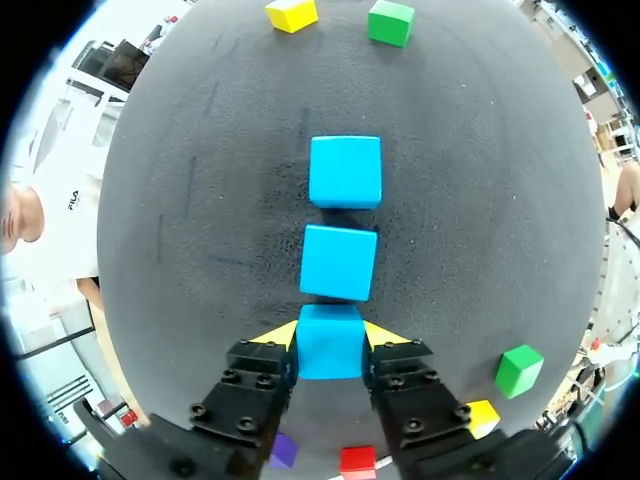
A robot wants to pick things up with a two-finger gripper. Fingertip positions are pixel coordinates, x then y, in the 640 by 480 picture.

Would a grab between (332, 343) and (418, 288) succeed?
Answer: No

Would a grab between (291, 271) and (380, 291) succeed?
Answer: Yes

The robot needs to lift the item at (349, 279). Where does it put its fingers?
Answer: [[290, 253], [391, 262]]

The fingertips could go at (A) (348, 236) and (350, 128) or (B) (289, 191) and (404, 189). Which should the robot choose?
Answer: B

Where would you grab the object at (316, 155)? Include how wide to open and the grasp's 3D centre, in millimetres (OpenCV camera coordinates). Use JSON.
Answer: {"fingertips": [[296, 180], [397, 180]], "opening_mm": 55, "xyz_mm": [9, -34, 107]}

